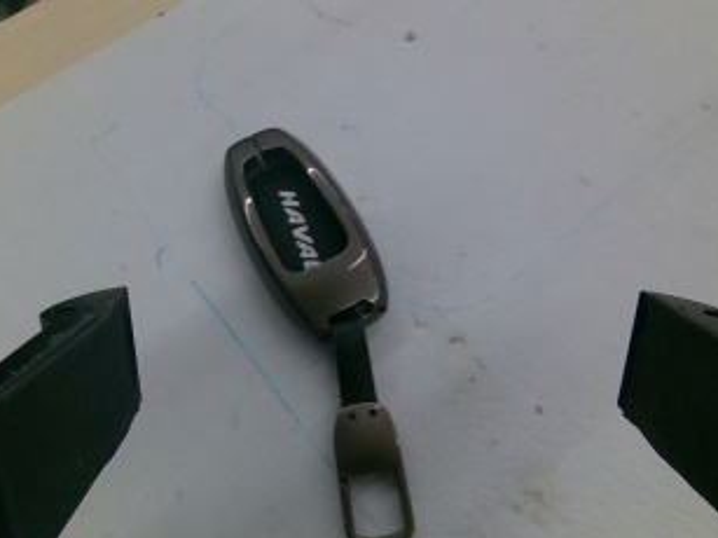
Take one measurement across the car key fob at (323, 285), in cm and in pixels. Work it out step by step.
Physical span ≈ 15.2 cm
Edge pixels: (268, 129), (411, 532)
Span in the image = √((411 - 268)² + (532 - 129)²) = 428 px
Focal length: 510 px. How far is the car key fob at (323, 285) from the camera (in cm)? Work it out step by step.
Depth = focal length · physical span / span in the image = 510 · 15.2 / 428 = 18.1 cm
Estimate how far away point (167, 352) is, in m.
0.186
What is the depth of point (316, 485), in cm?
16.5
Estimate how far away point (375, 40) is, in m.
0.235
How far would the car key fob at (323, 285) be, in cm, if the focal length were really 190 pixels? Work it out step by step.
Depth = focal length · physical span / span in the image = 190 · 15.2 / 428 = 6.7 cm
